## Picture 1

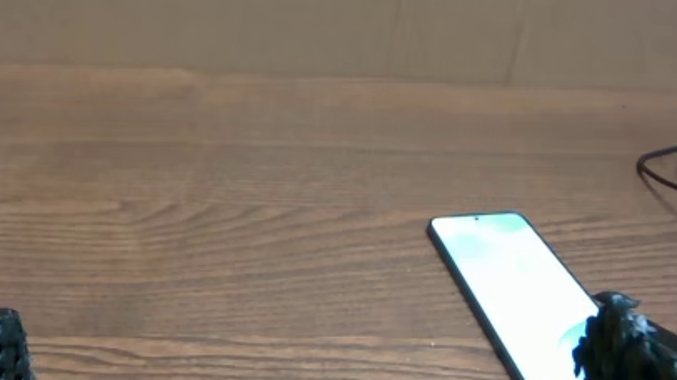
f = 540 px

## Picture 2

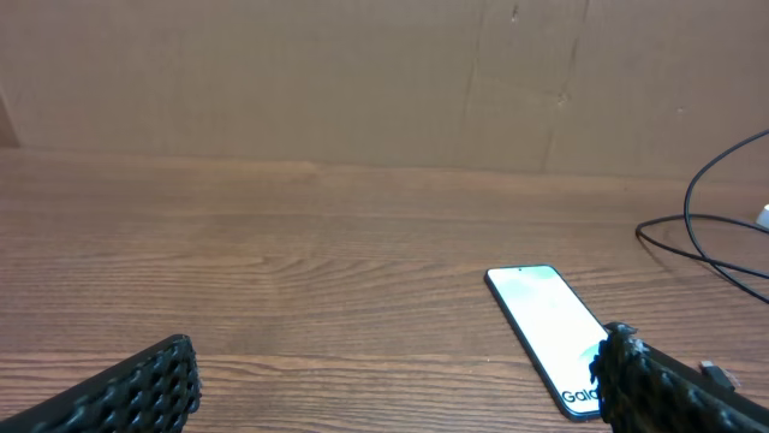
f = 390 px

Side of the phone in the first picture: right.
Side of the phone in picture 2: right.
